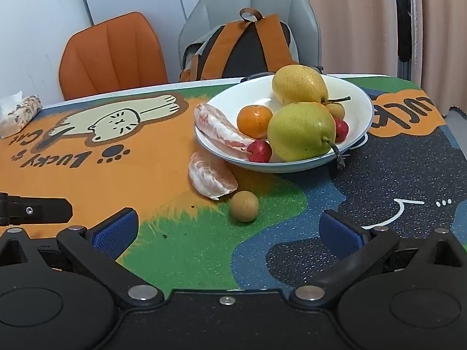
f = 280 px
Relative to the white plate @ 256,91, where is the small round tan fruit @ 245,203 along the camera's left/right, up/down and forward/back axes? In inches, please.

1.0 in left / 4.8 in down / 6.2 in back

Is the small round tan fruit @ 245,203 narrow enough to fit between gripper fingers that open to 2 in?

Yes

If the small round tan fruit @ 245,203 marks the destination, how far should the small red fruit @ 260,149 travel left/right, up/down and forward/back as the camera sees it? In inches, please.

0.7 in left / 1.7 in down / 1.6 in back

